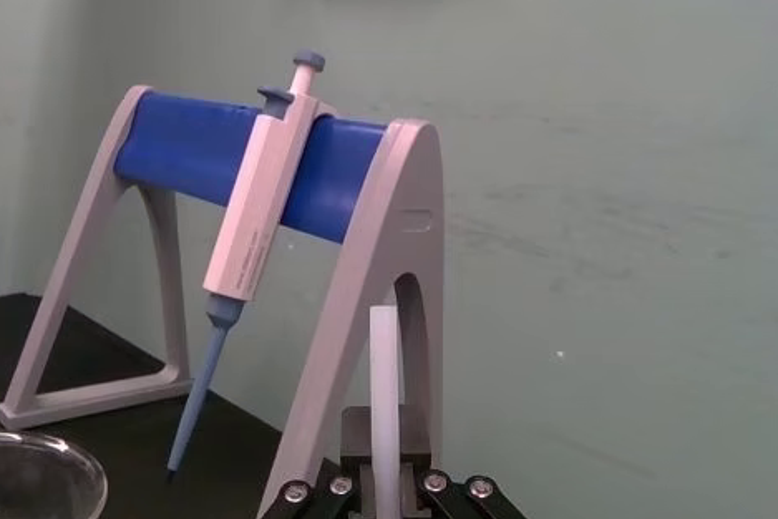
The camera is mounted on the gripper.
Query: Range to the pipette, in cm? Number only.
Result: 36.3
